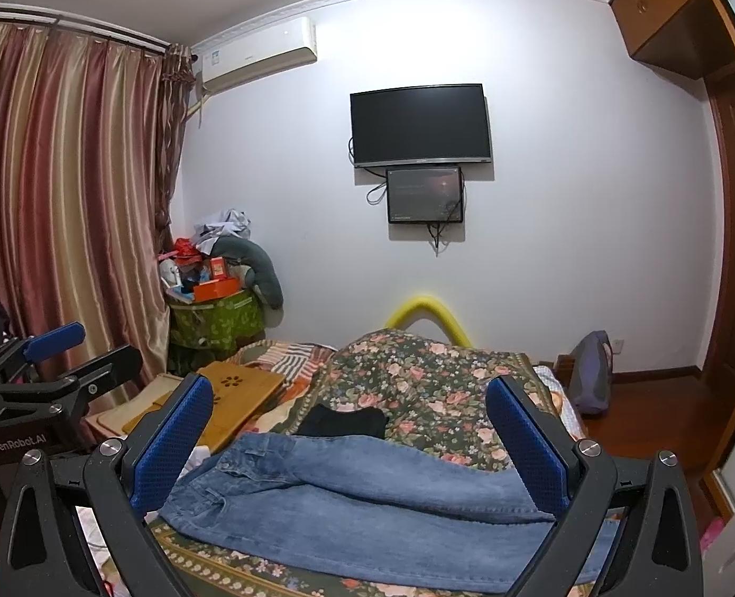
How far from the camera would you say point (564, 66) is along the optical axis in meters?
1.27

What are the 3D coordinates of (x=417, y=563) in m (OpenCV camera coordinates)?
(0.075, 0.360, 0.332)

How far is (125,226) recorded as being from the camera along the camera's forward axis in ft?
4.89

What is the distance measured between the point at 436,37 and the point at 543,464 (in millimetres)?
2075

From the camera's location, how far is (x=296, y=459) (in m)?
0.58

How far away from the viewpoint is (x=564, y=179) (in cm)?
146.8

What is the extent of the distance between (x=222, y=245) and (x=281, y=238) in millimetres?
367

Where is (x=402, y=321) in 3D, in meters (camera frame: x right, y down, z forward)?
(0.202, 0.131, 1.875)

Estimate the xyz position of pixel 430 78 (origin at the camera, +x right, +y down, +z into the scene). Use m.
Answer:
(0.369, -1.217, 1.503)

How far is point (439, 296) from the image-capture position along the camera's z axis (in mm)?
1817

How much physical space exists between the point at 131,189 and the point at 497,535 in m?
2.23

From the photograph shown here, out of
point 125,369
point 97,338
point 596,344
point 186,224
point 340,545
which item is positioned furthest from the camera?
point 186,224

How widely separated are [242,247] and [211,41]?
5.547 feet

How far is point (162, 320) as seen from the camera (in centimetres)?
167.9

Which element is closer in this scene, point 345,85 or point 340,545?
point 340,545

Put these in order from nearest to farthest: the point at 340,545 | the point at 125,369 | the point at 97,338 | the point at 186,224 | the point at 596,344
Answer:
1. the point at 125,369
2. the point at 340,545
3. the point at 97,338
4. the point at 596,344
5. the point at 186,224

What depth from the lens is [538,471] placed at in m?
0.08

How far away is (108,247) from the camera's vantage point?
1.38 meters

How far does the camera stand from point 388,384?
3.112 ft

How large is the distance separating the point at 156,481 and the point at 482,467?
0.66m

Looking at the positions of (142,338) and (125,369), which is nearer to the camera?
(125,369)

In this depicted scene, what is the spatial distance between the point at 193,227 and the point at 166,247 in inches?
9.84

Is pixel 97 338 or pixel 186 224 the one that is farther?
pixel 186 224
